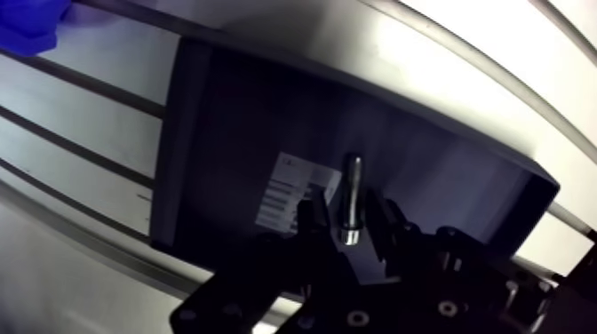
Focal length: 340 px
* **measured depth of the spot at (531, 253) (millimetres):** 204
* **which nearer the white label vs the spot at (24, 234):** white label
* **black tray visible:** Yes.
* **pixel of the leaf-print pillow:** No leaf-print pillow in view.
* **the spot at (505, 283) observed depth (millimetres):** 98
